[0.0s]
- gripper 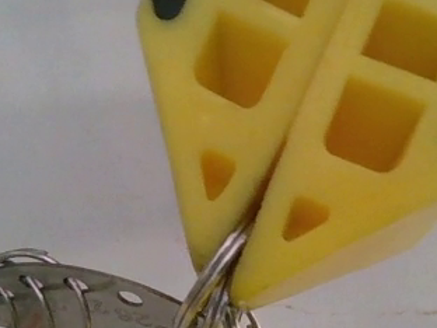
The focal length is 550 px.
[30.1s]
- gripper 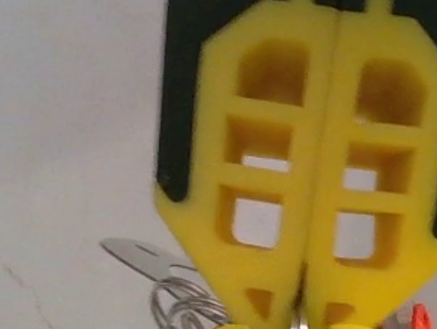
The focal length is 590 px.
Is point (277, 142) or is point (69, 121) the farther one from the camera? point (69, 121)
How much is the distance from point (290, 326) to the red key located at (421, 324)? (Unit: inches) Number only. 8.0
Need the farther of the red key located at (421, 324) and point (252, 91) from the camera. red key located at (421, 324)
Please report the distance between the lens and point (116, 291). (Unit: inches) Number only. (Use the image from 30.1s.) 13.1
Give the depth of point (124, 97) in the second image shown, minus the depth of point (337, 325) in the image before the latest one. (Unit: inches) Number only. 3.7
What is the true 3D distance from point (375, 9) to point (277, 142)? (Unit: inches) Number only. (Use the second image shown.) 1.0
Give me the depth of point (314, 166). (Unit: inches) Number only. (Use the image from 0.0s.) 2.7
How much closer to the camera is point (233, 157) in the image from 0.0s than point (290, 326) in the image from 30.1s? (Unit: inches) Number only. 1.0
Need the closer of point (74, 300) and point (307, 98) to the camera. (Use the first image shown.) point (307, 98)
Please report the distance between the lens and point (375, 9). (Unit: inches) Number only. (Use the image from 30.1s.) 3.3
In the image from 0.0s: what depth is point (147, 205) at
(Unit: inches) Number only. 13.3
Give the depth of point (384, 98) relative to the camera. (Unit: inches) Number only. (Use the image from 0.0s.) 2.7
